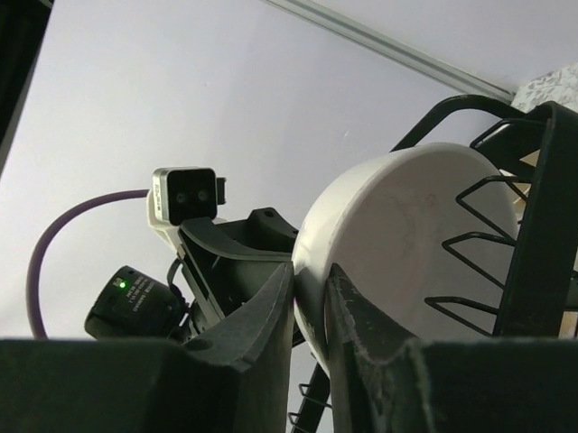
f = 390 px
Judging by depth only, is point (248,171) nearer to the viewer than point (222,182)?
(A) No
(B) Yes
(A) No
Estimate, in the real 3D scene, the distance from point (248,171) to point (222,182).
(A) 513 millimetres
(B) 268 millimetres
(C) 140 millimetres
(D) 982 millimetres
(A) 513 millimetres
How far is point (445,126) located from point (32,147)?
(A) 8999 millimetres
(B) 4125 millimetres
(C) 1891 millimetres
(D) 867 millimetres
(D) 867 millimetres
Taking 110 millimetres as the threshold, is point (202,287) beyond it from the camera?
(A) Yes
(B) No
(A) Yes
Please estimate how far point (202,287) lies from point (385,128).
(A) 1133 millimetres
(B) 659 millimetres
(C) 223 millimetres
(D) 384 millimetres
(B) 659 millimetres
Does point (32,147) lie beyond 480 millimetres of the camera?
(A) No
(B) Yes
(B) Yes
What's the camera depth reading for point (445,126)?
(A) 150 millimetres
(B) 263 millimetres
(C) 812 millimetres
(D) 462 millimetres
(C) 812 millimetres
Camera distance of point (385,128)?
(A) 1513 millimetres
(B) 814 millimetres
(B) 814 millimetres
